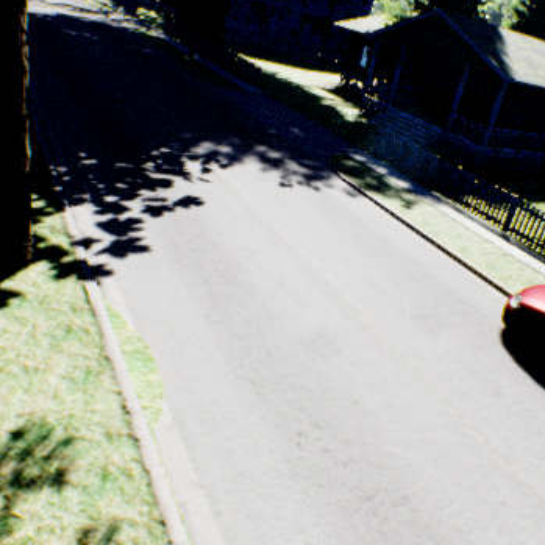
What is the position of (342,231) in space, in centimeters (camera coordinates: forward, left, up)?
(1326, -193, 112)

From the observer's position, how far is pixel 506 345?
31.9 ft

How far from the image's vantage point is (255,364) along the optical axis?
26.8 feet

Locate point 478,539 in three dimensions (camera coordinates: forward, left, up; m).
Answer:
(6.01, -2.49, -3.16)

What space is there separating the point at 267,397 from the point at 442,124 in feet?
78.3

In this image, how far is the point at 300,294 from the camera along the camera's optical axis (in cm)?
1016

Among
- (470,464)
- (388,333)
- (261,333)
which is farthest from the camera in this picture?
(388,333)

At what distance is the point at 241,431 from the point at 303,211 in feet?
26.6

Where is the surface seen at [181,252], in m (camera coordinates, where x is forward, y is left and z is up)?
(10.87, 1.81, 0.48)

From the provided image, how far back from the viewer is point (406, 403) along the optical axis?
785cm

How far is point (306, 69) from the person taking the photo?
44.3 metres

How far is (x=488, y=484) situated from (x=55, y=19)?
138 ft

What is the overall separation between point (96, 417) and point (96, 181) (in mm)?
8039

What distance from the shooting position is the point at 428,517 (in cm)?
619

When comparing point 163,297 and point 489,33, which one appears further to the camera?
point 489,33

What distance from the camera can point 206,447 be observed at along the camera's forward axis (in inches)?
264

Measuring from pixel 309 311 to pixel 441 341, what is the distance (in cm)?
261

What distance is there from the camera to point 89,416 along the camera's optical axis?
6.75 m

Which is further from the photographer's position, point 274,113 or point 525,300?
point 274,113

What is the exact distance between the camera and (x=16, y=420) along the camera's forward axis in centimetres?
656

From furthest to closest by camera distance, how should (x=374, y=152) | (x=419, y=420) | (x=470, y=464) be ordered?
(x=374, y=152), (x=419, y=420), (x=470, y=464)

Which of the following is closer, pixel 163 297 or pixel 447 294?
pixel 163 297

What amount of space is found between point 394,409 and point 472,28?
22.5 metres
